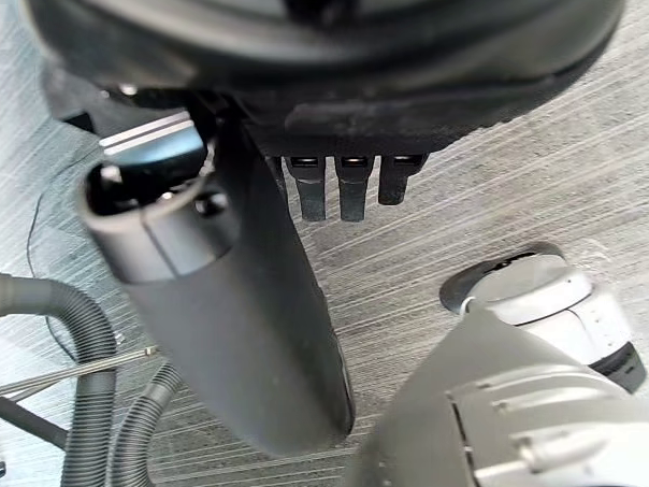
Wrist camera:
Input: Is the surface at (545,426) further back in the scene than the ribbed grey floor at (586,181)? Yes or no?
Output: no
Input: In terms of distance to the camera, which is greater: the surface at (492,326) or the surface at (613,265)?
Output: surface at (613,265)
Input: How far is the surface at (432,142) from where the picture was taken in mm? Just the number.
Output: 98
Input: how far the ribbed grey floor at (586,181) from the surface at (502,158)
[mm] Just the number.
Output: 129
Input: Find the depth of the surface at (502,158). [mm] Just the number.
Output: 551
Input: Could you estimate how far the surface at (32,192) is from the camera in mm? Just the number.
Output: 1104
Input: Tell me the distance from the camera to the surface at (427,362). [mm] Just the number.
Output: 163
